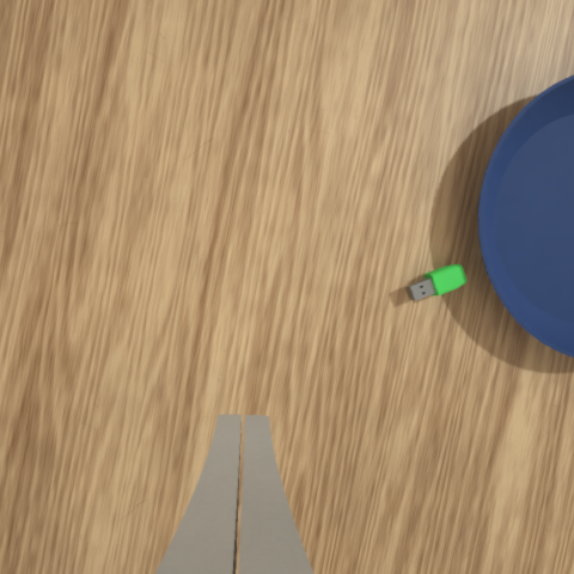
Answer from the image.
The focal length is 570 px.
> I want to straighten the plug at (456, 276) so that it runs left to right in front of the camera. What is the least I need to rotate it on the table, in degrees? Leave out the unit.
20
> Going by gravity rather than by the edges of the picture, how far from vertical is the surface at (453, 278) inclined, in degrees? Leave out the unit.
86
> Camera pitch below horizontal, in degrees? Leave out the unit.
78
